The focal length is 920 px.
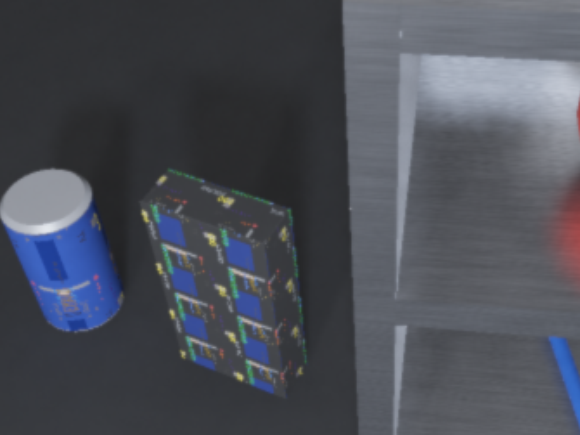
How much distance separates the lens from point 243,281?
1.990 feet

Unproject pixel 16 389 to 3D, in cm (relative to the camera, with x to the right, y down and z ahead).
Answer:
(-20.8, 13.1, 71.6)

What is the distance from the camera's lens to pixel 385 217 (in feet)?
1.114

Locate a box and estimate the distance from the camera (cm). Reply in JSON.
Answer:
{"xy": [229, 279], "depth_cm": 61.3}

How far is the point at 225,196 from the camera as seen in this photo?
598 millimetres

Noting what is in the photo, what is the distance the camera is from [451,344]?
0.524m

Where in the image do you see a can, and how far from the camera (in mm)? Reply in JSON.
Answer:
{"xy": [63, 248], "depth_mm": 679}

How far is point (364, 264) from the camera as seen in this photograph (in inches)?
14.18

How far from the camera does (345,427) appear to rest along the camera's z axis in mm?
669

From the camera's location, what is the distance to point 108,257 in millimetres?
725

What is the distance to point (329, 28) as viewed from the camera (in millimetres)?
1019
